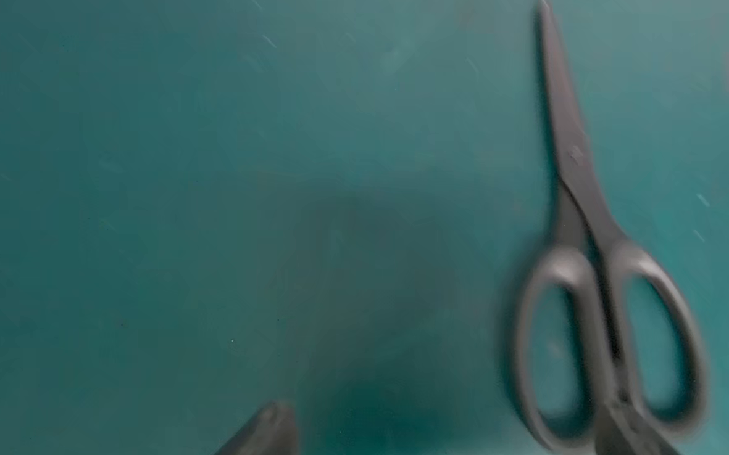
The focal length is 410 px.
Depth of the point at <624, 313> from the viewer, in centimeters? approximately 13.7 centimeters
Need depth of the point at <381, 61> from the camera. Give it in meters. approximately 0.174 meters
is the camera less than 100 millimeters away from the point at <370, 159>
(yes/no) no
